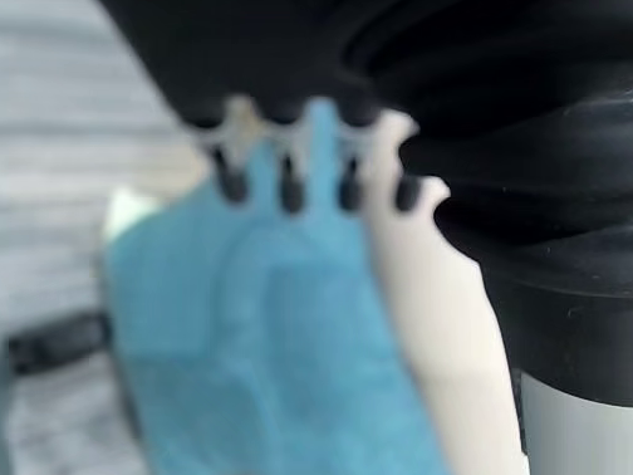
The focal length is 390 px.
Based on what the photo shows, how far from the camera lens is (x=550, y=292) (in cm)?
8.0

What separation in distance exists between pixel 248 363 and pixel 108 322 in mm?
310

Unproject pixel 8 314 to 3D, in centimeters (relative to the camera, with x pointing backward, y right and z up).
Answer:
(-50.2, -37.9, -9.7)

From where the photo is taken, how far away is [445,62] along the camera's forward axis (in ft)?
0.22

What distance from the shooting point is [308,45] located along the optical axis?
0.273 feet

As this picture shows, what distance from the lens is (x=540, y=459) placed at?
106mm

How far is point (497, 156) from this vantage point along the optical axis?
66 millimetres

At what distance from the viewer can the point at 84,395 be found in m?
0.52

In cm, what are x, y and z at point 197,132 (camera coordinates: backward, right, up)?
(-12.6, -3.6, 3.1)

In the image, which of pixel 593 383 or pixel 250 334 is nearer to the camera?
pixel 593 383

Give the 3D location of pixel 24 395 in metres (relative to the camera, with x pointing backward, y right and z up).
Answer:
(-0.487, -0.358, -0.195)

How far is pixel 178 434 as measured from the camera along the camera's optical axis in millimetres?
393

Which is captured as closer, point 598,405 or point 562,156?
point 562,156

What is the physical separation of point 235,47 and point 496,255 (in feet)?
0.22

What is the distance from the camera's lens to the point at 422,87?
7.5 centimetres

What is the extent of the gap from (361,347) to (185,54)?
25.8cm

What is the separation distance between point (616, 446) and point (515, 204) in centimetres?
6.7

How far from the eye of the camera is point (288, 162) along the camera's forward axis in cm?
16.2

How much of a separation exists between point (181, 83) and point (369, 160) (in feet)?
0.33

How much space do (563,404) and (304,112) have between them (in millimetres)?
102

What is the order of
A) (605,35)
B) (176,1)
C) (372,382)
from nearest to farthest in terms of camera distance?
(605,35)
(176,1)
(372,382)

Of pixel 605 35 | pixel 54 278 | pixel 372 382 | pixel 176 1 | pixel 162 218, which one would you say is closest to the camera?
pixel 605 35

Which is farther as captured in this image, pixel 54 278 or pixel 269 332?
pixel 54 278
